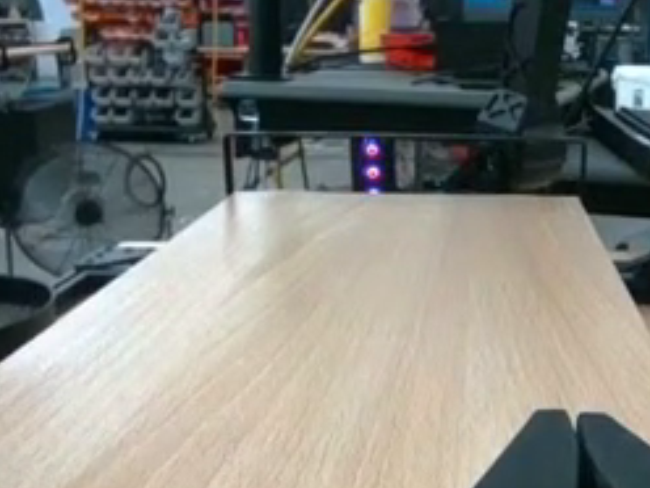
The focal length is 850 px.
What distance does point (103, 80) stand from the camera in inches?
157.88

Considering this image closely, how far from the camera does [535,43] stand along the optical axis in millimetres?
690

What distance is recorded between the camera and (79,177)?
3421 mm

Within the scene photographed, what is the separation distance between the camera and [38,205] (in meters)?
3.416

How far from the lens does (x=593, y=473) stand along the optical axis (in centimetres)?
8.3
